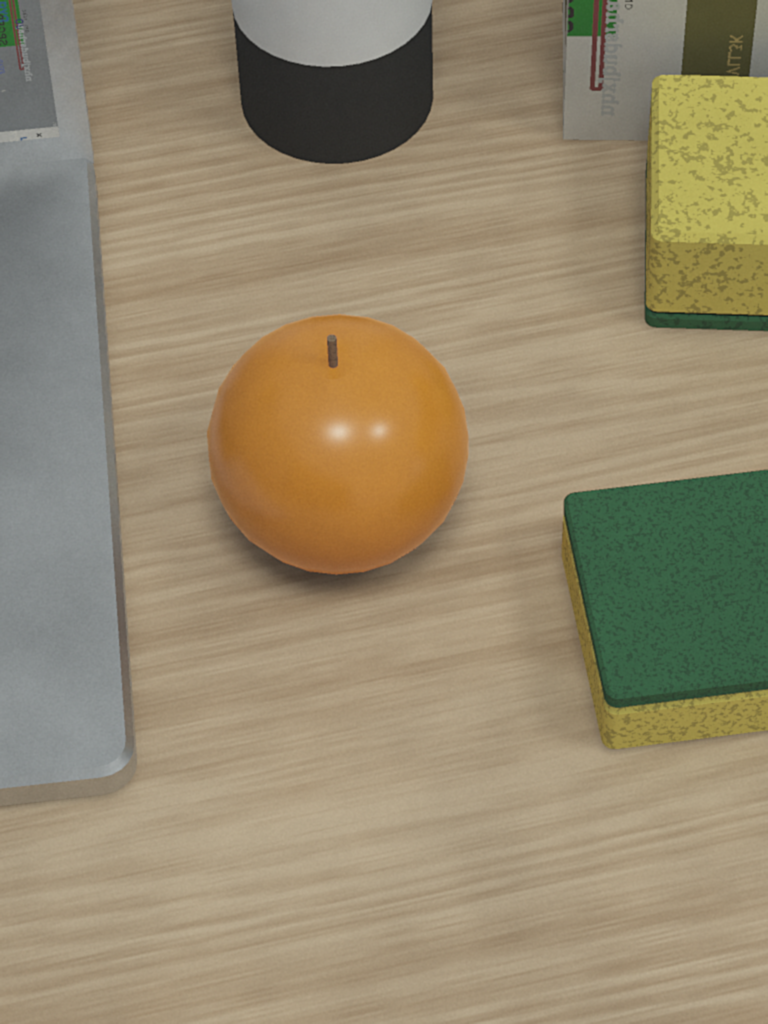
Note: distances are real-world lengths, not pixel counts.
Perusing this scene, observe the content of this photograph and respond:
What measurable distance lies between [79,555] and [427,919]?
0.139m

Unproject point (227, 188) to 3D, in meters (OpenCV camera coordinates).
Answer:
(-0.047, -0.098, 0.825)

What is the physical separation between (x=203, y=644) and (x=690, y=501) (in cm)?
13.4

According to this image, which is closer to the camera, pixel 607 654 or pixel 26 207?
pixel 607 654

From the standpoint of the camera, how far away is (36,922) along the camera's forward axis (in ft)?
2.199

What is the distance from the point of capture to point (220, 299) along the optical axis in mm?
797

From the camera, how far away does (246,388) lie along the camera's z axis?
70.0cm

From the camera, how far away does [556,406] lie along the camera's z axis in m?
0.769

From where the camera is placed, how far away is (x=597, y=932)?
2.181ft

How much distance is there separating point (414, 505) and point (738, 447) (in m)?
0.110

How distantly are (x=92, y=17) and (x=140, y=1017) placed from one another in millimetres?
358

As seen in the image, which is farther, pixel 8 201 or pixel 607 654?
pixel 8 201

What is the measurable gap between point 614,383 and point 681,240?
0.046 m

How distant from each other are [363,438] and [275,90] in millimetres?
168

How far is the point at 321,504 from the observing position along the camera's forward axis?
0.691 m

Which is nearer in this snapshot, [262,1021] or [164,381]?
[262,1021]

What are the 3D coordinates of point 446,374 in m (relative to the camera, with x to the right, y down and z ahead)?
(0.016, -0.036, 0.716)

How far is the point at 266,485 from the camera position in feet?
2.276

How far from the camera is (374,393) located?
0.692 metres

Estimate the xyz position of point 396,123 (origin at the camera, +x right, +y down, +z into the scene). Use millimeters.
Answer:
(4, -118, 826)

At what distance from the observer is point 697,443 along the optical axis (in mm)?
759
